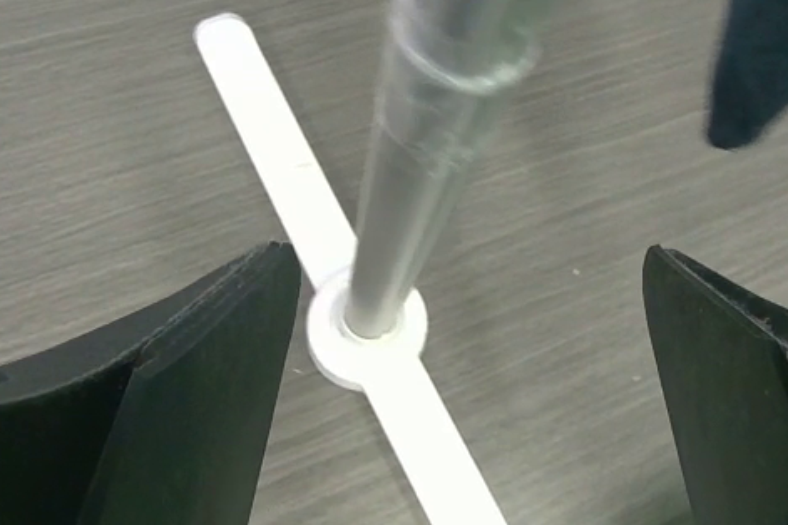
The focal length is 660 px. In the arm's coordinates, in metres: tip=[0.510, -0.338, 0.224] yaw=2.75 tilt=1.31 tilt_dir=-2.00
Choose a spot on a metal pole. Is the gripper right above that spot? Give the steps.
Metal pole: at (450, 94)
Spot straight below the gripper: (413, 376)
Error right in the picture ~ -0.011 m, after correcting for the viewing angle (in raw pixels, the point is right of the landing spot)
Error up in the picture ~ 0.015 m
Picture right, in the arm's axes = (cos(yaw), sin(yaw)) = (cos(2.75), sin(2.75)) = (-0.924, 0.382)
Picture up, in the arm's axes = (-sin(yaw), cos(yaw)) = (-0.382, -0.924)
Move = error right * picture right + error up * picture up = -0.011 * (-0.924, 0.382) + 0.015 * (-0.382, -0.924) = (0.004, -0.018) m
Target = tip + move = (0.510, -0.338) + (0.004, -0.018) = (0.514, -0.356) m
Length of the move = sqrt(0.004**2 + (-0.018)**2) = 0.018 m
Lined up (within 0.02 m)? 0.018 < 0.02, so yes
